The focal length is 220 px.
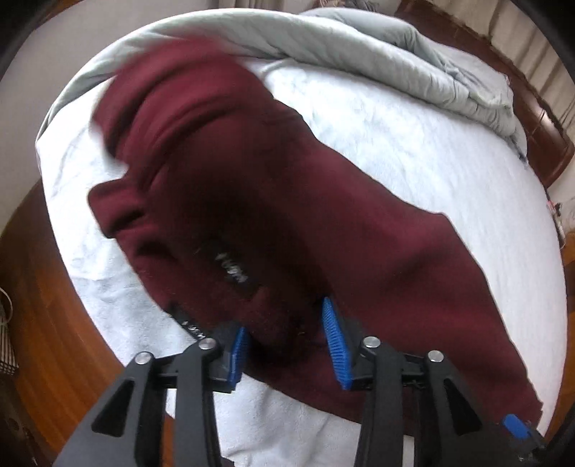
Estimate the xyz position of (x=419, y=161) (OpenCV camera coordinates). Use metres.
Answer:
(0.220, -0.133, 0.298)

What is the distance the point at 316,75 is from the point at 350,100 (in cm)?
9.2

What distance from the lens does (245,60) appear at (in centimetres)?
29.9

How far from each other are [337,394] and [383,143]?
323 mm

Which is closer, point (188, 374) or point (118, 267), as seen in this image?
point (188, 374)

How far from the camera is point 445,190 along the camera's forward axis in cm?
28.3

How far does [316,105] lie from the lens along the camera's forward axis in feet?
0.928

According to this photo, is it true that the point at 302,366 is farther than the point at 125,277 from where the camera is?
No

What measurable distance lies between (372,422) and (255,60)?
479 mm

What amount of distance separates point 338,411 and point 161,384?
0.379ft

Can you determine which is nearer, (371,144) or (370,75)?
(371,144)

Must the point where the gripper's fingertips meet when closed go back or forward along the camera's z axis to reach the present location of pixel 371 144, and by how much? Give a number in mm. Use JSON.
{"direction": "forward", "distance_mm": 145}

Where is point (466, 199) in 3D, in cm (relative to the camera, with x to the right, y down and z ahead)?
(32.6, -7.8, 29.7)

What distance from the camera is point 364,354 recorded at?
69 mm

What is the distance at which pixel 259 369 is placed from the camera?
0.116 metres

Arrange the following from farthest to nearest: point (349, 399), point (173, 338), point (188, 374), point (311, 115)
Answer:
point (311, 115), point (173, 338), point (349, 399), point (188, 374)

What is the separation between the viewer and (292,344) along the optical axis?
4.59 inches

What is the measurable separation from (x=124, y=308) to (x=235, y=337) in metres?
0.125

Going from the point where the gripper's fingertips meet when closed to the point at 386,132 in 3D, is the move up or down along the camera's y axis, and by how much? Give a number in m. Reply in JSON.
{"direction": "up", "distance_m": 0.220}

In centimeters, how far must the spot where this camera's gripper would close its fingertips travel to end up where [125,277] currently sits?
13.4

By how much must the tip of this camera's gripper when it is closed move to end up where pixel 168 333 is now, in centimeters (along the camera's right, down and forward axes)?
(-8.8, 3.3, 0.9)

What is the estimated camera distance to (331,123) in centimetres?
27.0

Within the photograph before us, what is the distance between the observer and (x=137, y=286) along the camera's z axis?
14.8cm

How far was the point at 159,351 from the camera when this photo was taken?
13.2cm

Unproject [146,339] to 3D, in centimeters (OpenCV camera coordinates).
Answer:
(-10.7, 7.4, 13.4)

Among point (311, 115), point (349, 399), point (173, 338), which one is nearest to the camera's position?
point (349, 399)
